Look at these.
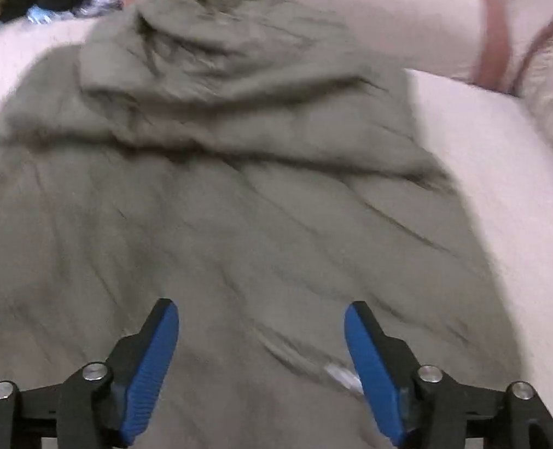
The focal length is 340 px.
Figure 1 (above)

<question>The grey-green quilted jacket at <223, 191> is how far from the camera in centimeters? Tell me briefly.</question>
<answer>Estimated at 25.3 centimeters.</answer>
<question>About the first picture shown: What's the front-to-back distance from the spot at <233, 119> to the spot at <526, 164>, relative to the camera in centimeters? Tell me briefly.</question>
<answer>The gap is 13.7 centimeters.</answer>
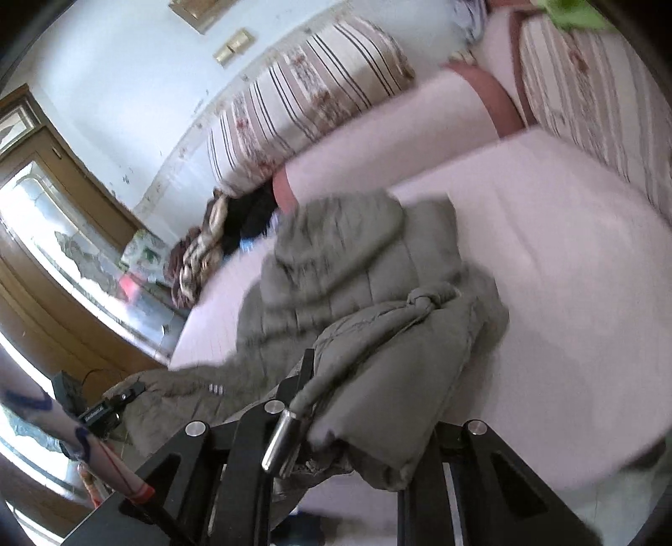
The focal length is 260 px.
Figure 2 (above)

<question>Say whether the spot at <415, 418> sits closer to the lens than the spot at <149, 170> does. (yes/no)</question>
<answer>Yes.</answer>
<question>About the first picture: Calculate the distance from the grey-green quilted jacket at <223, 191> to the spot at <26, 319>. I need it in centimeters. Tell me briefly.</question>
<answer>Looks like 16.8 centimeters.</answer>
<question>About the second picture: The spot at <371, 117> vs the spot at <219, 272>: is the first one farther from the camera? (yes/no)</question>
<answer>No.</answer>
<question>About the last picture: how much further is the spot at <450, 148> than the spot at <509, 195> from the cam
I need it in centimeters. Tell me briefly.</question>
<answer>Roughly 19.0 centimeters farther from the camera.</answer>
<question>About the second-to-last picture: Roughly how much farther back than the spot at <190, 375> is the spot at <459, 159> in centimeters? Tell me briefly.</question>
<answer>Approximately 22.4 centimeters.</answer>
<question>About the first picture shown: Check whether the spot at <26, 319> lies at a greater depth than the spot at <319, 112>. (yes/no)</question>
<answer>No.</answer>
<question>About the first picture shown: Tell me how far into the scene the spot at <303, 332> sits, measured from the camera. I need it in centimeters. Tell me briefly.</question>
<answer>Close to 18.2 centimeters.</answer>
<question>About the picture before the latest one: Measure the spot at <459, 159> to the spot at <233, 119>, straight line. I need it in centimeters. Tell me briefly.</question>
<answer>My estimate is 29.3 centimeters.</answer>
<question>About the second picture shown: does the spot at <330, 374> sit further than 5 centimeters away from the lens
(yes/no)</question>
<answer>Yes.</answer>
